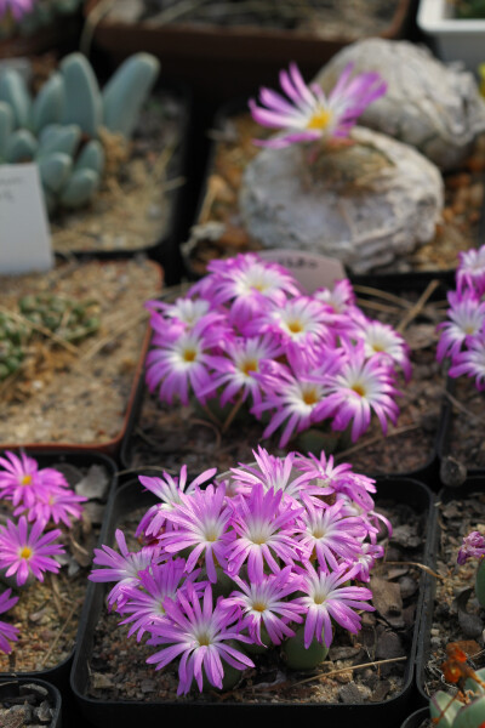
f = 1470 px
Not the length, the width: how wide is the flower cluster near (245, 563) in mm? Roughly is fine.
54 millimetres
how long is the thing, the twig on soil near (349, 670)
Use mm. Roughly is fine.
23 millimetres
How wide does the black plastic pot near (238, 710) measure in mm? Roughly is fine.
68 millimetres
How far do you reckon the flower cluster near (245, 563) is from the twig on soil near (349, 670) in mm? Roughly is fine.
31 millimetres
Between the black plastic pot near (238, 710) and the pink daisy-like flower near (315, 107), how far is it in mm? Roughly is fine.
179 millimetres
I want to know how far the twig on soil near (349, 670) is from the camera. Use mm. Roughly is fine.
295 millimetres
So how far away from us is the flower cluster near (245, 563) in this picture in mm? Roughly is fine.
288 millimetres
